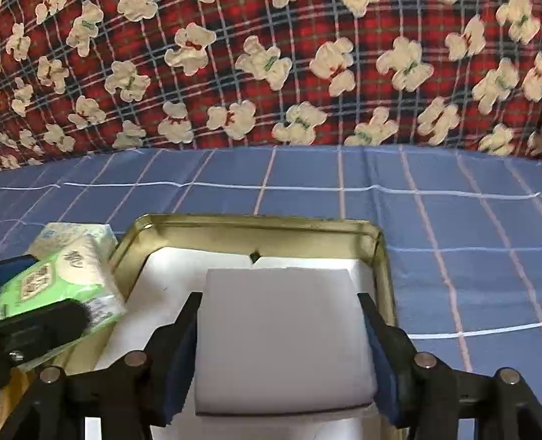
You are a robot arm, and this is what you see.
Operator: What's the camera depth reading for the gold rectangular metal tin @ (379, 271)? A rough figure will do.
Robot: About 19 centimeters
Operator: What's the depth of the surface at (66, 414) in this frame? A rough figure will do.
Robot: About 5 centimeters
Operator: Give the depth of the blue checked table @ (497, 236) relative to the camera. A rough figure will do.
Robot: About 25 centimeters
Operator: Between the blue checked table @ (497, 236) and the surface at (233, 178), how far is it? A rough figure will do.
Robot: About 31 centimeters
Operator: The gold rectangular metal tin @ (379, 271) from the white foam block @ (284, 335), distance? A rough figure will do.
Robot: About 12 centimeters
